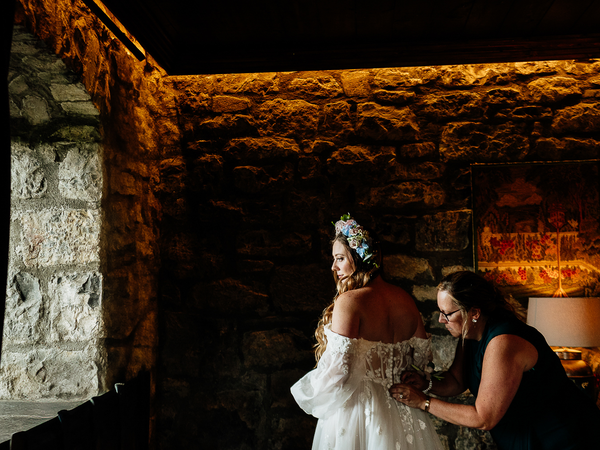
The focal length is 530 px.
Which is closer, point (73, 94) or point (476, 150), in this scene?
point (73, 94)

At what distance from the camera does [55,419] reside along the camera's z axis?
205cm

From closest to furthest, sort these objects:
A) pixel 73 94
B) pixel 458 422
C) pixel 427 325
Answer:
pixel 458 422 → pixel 73 94 → pixel 427 325

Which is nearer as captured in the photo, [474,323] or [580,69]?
[474,323]

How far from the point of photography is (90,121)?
2705 mm

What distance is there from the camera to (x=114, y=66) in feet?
9.55

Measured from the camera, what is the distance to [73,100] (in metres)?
2.61

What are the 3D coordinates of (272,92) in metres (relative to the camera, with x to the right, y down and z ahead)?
(-0.18, -0.87, 3.47)

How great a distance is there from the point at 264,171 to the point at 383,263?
95 cm

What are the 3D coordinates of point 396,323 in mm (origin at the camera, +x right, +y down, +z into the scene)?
(460, 471, 2512)

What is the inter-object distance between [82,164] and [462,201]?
7.28ft

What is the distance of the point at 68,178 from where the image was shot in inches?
106

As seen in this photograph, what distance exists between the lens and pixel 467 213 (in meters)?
3.28

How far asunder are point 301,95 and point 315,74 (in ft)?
0.56

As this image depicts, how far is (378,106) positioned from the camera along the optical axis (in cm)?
341

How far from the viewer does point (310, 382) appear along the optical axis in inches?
97.3

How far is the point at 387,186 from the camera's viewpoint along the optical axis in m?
3.33

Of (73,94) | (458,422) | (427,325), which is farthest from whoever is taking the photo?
(427,325)

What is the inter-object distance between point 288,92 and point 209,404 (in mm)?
2069

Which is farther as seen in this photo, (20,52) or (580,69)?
(580,69)

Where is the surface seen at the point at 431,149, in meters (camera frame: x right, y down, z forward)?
(0.83, -0.48, 3.34)

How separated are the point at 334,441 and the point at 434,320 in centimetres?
117

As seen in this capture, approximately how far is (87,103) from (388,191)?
181 cm
